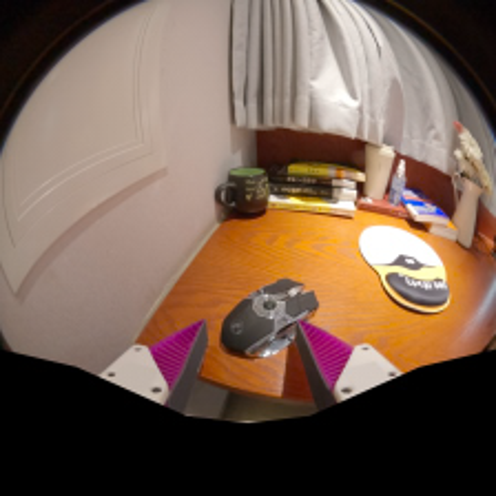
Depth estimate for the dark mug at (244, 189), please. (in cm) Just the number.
37.9
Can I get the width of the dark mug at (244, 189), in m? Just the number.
0.105
